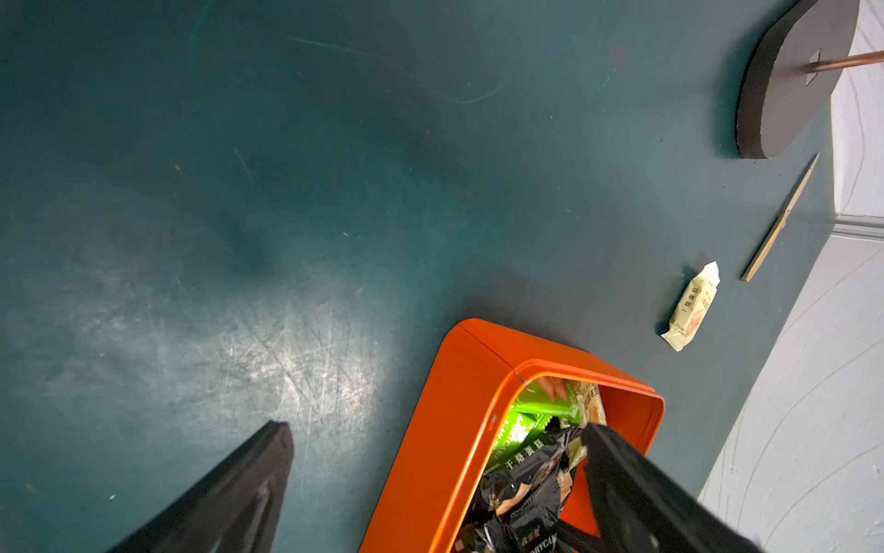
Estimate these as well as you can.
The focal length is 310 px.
Is the gripper going to be short of the green packet at (550, 398) even after moving 1 inch in the direction it points? Format: JSON
=> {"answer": true}
After going 18 inches forward, am I still short of the pale yellow packet at (698, 296)? Format: JSON
=> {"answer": false}
Gripper pointing at the green packet at (550, 398) with under 2 inches of offset from its axis? Format: JSON
=> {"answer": false}
How far do I need to slide sideways to line up with the pale yellow packet at (698, 296) in inches? No need to be exact. Format: JSON Use signs: + is right.
=> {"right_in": 11}
